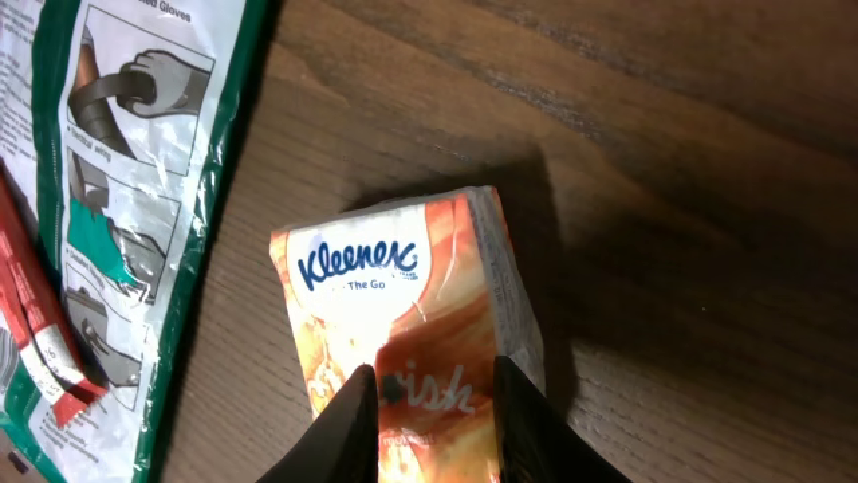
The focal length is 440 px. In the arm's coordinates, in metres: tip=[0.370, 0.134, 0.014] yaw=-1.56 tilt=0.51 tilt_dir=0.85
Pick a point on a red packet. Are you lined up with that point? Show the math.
Red packet: pixel (31, 307)
Spot straight below the gripper: (424, 399)
Offset right in the picture ≈ -0.168 m
Offset up in the picture ≈ 0.000 m
Picture right, in the arm's axes = (cos(yaw), sin(yaw)) = (cos(-1.56), sin(-1.56)) = (0.011, -1.000)
Picture up, in the arm's axes = (-sin(yaw), cos(yaw)) = (1.000, 0.011)
Move = offset right × picture right + offset up × picture up = -0.168 × (0.011, -1.000) + 0.000 × (1.000, 0.011) = (-0.002, 0.168) m
New position = tip + move = (0.370, 0.134) + (-0.002, 0.168) = (0.368, 0.302) m
Length of the move = √((-0.002)² + 0.168²) = 0.168 m
Lined up (within 0.02 m)? 0.168 ≥ 0.02, so no
